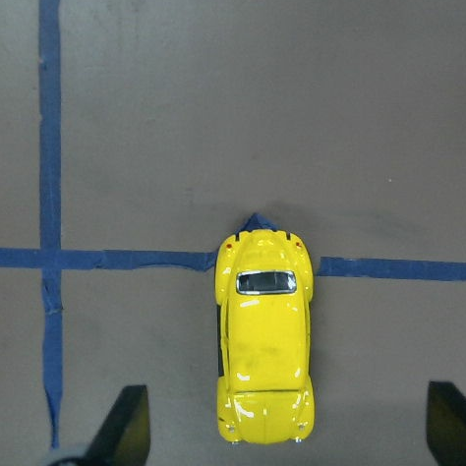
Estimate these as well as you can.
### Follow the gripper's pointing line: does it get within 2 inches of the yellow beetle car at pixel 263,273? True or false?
True

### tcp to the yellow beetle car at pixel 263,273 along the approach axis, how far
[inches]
1.8 inches

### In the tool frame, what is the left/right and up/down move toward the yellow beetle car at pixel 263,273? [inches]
Left 0.3 inches, up 1.4 inches

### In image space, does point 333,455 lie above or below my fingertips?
Below

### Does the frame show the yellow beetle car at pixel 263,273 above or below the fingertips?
Above

